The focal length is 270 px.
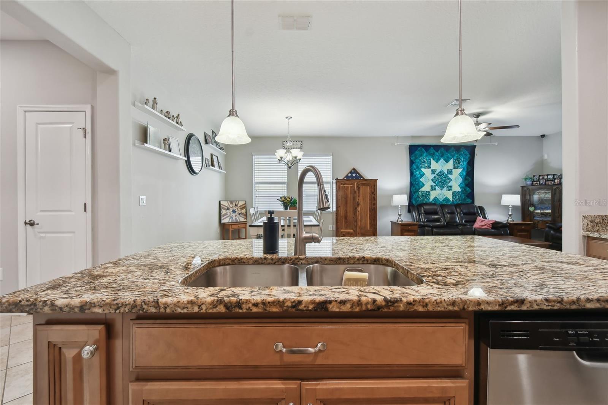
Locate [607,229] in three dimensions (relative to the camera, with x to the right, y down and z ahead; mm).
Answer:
(2008, 180, 1807)

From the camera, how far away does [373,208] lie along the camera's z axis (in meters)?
5.95

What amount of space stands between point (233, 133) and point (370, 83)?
2.61 m

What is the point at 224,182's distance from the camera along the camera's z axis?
21.1ft

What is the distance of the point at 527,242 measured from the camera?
3.93 m

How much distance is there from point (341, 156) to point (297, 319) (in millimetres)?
6100

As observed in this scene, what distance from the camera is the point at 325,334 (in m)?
0.70

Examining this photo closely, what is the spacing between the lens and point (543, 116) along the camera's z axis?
4.97 metres

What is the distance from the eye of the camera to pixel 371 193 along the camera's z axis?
5941 millimetres

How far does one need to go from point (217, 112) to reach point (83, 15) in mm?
2635

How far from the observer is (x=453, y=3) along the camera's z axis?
208cm

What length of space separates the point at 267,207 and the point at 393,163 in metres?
3.22

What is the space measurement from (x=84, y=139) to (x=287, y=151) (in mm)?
3278

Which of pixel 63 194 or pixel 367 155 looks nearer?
pixel 63 194

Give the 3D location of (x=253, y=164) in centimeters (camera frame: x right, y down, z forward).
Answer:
(-121, -91, 652)

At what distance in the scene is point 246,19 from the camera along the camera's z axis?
2.26 meters

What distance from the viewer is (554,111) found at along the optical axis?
466 cm

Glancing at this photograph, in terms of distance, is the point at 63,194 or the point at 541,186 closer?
the point at 63,194

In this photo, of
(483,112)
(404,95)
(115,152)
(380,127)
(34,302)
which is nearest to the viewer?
(34,302)

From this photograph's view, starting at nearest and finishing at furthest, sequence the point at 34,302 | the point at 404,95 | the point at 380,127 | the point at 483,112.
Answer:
the point at 34,302 < the point at 404,95 < the point at 483,112 < the point at 380,127

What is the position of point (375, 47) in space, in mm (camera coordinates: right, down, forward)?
(700, -1513, 2670)

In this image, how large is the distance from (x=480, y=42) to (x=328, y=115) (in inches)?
100
